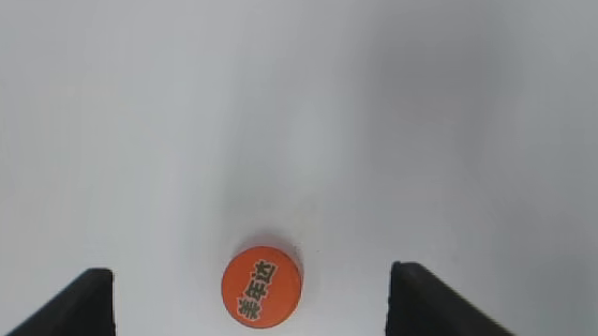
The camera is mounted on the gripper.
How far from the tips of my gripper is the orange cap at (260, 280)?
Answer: The gap is 6.8 centimeters.
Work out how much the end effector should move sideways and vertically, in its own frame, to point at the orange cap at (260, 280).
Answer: The gripper should go 0.4 centimeters right and 3.3 centimeters down.
